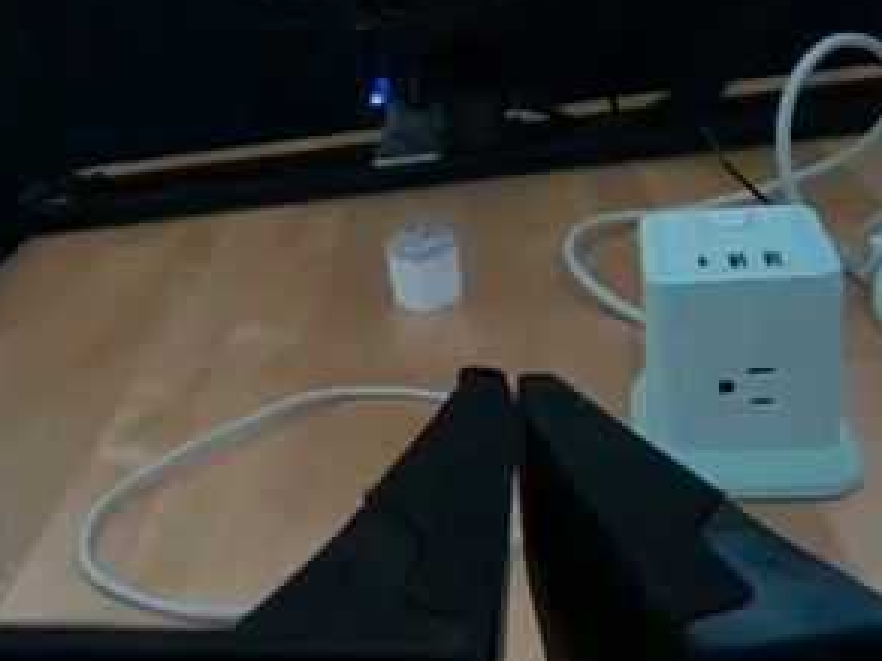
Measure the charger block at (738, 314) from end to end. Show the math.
Actual size ≈ 11.0 cm
Edge pixels: (732, 206), (749, 495)
Size in the image = sqrt((749 - 732)^2 + (495 - 206)^2) = 289 px
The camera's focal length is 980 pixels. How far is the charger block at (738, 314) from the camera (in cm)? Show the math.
Distance from the camera = focal length * actual size / size in the image = 980 * 11.0 / 289 = 37.3 cm
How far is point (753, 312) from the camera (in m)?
0.340
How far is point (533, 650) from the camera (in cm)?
31.2
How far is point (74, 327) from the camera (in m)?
0.602
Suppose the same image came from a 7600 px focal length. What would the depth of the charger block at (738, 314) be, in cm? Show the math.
Distance from the camera = focal length * actual size / size in the image = 7600 * 11.0 / 289 = 289.3 cm
